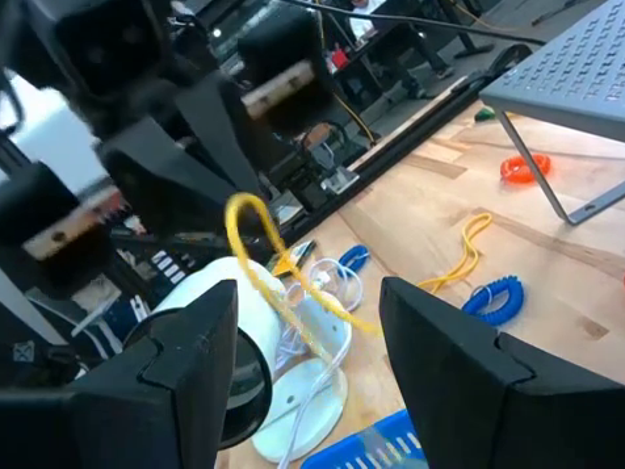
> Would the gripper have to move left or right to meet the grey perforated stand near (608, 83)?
Right.
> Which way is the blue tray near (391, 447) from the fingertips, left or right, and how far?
Right 5.5 centimetres.
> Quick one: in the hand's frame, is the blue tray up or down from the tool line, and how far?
Down 14.8 centimetres.
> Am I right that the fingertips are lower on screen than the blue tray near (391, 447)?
No.
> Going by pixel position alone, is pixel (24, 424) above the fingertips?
No.
